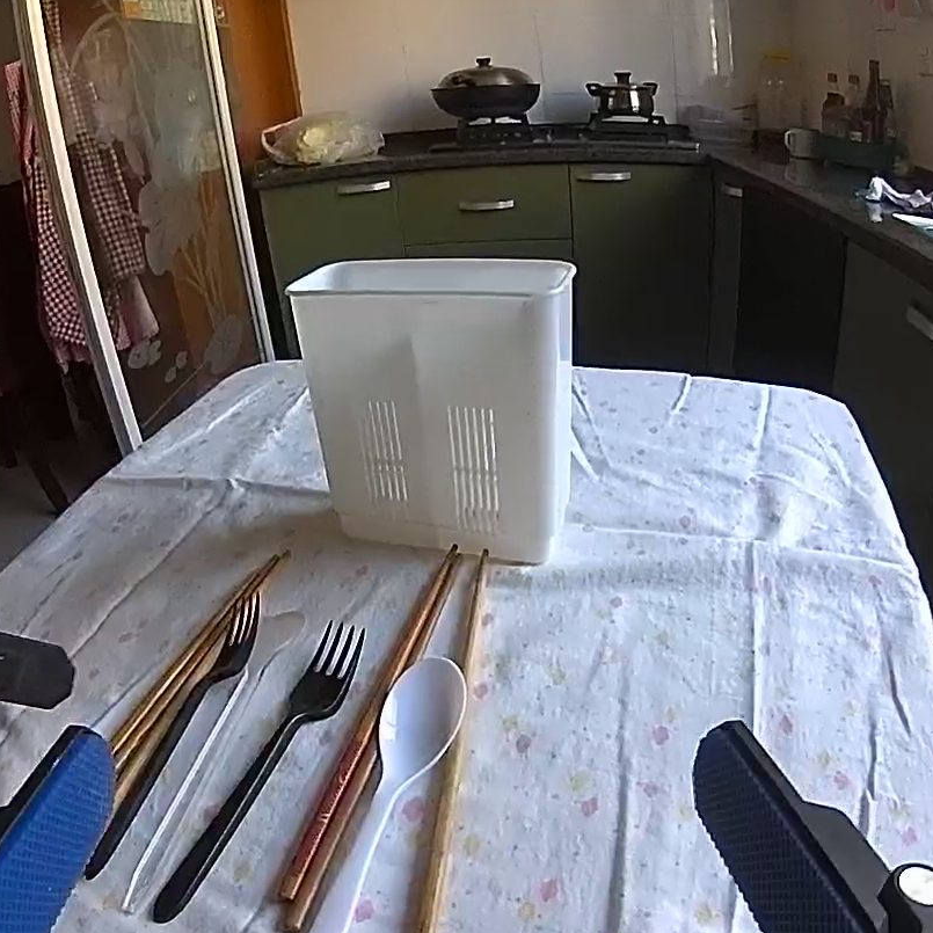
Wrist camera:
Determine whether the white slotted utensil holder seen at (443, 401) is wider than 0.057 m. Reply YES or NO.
YES
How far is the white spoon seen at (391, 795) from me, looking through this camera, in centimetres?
I'd estimate 28.5 cm.
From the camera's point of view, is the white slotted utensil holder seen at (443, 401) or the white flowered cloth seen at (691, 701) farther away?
The white slotted utensil holder is more distant.
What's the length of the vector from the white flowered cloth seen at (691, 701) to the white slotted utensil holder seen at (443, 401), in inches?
7.5 in
